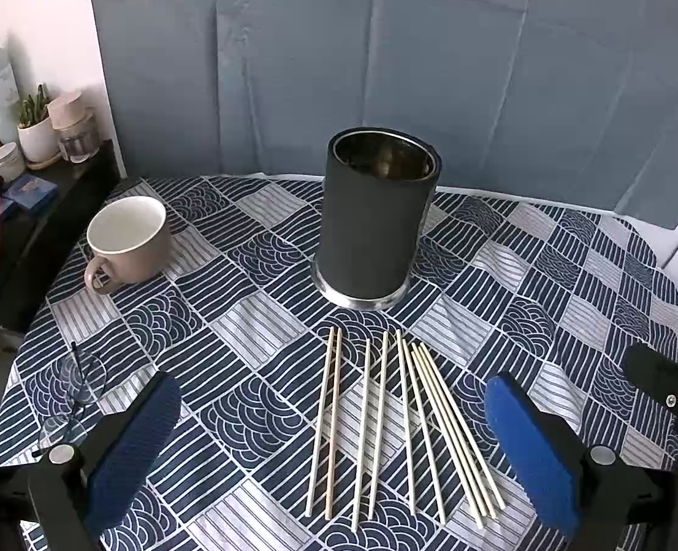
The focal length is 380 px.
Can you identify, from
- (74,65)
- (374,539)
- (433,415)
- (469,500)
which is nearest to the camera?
(374,539)

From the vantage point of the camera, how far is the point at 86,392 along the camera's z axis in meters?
0.303

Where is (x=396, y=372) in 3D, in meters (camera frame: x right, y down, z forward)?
(0.058, 0.098, 0.367)

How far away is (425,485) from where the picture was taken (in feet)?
0.950

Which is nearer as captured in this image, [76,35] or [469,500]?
[469,500]

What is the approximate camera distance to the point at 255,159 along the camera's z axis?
0.551 metres

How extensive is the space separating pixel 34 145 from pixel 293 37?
0.426 m

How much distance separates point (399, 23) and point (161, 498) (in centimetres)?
57.4

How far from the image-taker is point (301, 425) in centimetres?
32.0

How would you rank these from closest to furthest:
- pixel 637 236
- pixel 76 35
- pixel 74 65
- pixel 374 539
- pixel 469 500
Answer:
1. pixel 374 539
2. pixel 469 500
3. pixel 76 35
4. pixel 74 65
5. pixel 637 236

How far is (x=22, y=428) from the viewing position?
25.8 cm

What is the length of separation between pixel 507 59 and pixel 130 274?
557 millimetres

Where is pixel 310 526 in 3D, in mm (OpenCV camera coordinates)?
(-22, 204, 258)

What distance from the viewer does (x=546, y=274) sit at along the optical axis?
0.490m

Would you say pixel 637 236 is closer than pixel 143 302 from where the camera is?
No

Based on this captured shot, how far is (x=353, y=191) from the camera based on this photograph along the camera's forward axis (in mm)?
324

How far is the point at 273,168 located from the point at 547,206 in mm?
483

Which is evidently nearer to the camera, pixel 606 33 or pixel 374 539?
pixel 374 539

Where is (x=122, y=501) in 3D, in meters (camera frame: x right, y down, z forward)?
(-0.051, 0.054, 0.067)

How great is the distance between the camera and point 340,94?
1.554 ft

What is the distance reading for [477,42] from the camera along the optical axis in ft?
1.343

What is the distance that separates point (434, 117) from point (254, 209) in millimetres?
292

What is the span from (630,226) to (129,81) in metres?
0.946
